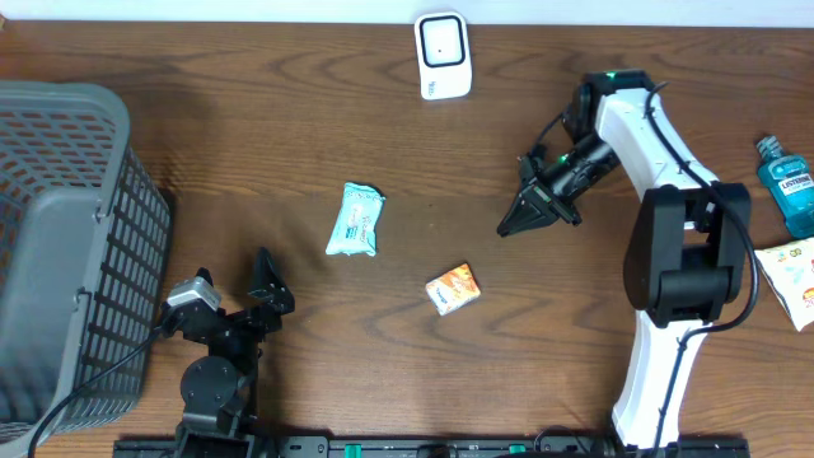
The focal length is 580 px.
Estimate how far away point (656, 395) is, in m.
0.63
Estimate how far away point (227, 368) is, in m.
0.59
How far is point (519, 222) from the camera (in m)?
0.80
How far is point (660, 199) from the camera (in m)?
0.53
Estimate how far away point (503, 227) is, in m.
0.82
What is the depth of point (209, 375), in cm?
58.6
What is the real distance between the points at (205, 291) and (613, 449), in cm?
54.8
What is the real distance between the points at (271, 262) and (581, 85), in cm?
44.0
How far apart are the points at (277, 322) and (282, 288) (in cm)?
4.3
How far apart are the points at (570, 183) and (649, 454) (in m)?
0.34
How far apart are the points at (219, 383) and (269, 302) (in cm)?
12.8
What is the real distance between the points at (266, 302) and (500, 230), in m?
0.34
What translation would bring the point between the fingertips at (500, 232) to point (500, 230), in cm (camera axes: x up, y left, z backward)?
0.2, 0.1, 0.9
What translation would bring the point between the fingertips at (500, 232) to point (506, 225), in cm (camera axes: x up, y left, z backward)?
0.9, -0.6, 1.9
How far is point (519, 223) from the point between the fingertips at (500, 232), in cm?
4.1
